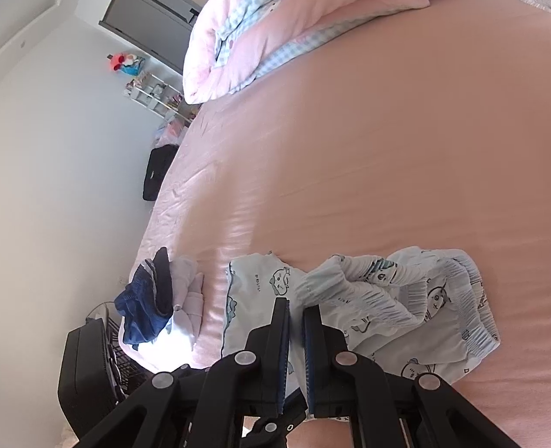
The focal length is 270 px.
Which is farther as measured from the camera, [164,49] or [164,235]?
[164,49]

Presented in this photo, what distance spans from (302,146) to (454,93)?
0.271 meters

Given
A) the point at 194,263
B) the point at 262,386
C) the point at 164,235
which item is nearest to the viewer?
the point at 262,386

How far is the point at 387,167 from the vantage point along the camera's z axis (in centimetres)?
29.9

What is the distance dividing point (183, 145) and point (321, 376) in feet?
4.303

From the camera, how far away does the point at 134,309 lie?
17.51 inches

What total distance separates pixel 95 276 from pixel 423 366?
2286mm

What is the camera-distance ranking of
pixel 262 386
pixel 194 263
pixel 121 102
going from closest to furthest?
pixel 262 386
pixel 194 263
pixel 121 102

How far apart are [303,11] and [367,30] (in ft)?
0.525

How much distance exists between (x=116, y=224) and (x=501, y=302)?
94.13 inches

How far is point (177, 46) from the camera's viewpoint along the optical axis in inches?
88.83

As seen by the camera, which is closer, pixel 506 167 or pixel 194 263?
pixel 506 167

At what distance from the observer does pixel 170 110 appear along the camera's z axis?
235.8cm

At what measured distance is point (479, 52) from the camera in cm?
24.6

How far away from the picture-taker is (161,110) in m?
2.350

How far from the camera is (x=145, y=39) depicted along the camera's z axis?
83.95 inches

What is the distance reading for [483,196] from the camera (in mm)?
195

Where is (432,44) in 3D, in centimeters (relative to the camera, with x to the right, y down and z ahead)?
(25.7, -31.4, 32.4)

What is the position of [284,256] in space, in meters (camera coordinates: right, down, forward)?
(0.012, 0.044, 0.367)

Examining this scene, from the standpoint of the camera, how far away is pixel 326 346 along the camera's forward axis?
0.080 meters

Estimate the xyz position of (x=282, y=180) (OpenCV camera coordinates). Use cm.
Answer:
(1.1, -7.3, 45.7)

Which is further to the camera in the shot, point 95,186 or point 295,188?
point 95,186

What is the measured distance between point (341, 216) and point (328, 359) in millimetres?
263
